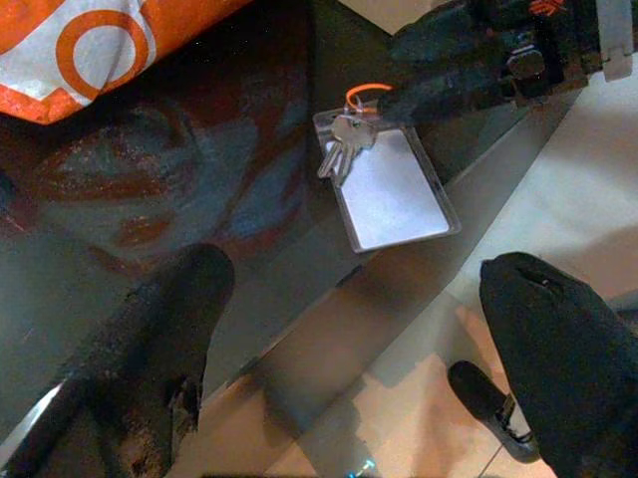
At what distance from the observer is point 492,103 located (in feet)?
0.664

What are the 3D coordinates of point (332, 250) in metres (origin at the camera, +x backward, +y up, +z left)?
(-0.238, -0.007, -0.006)

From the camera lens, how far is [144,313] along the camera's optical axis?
6.8cm

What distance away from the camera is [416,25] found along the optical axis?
0.690 ft

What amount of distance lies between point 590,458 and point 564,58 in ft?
0.561

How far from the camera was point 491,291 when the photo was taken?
95mm

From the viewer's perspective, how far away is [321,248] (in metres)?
0.239

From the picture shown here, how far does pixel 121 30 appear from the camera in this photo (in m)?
0.275

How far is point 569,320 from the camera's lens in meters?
0.070

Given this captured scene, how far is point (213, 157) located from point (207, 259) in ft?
0.662

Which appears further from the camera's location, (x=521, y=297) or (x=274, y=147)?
(x=274, y=147)

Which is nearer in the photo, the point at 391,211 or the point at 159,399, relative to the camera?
the point at 159,399

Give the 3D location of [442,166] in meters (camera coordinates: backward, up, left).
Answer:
(-0.260, 0.046, -0.076)

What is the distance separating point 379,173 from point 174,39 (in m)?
0.192

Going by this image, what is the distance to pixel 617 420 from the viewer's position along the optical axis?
0.060 meters

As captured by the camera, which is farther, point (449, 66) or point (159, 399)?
point (449, 66)

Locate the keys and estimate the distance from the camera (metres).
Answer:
(342, 149), 0.260 metres
